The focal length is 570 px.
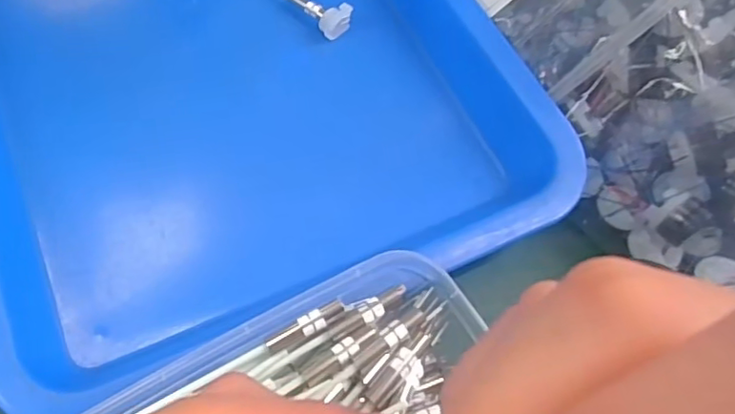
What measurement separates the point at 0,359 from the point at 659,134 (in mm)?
290

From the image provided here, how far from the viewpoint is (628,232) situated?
29.3 centimetres

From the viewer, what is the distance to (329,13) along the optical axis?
29.9cm

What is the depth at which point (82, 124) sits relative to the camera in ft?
0.88

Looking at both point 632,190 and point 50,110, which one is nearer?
point 50,110

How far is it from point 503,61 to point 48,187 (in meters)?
0.23

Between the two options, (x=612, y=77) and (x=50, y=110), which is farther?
(x=612, y=77)

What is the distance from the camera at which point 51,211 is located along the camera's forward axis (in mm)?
243

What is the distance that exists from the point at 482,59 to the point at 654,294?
22.6cm

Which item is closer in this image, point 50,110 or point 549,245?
point 50,110

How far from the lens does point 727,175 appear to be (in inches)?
10.84

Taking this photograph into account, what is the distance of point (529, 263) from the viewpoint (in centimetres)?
30.0

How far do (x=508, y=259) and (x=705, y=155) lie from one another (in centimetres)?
9.2

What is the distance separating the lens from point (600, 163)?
29.7 cm

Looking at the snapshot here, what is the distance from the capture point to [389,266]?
0.677ft

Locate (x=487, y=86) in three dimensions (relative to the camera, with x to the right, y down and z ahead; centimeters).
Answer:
(5.7, -6.0, 29.2)

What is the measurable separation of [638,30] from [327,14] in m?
0.14

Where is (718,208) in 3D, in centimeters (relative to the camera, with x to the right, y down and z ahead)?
(14.5, -0.1, 27.7)

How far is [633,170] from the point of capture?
0.29 metres

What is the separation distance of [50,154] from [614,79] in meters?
0.27

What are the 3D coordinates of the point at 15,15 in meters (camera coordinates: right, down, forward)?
(-0.189, -0.102, 0.274)
